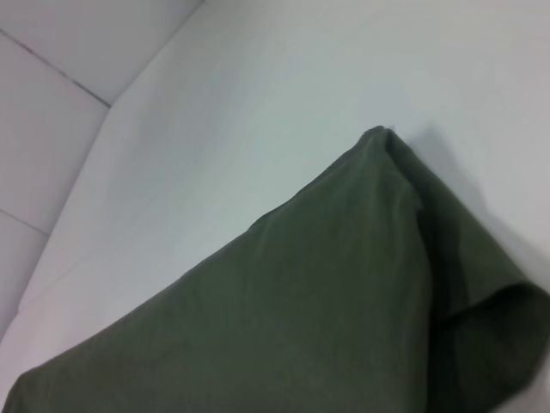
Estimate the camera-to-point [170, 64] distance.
1030 mm
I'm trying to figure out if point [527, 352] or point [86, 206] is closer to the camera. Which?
point [527, 352]
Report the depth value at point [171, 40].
1149 mm
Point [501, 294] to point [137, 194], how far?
588 mm
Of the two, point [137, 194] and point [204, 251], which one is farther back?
point [137, 194]
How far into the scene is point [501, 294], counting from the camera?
219 mm
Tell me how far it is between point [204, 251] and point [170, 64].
673 mm
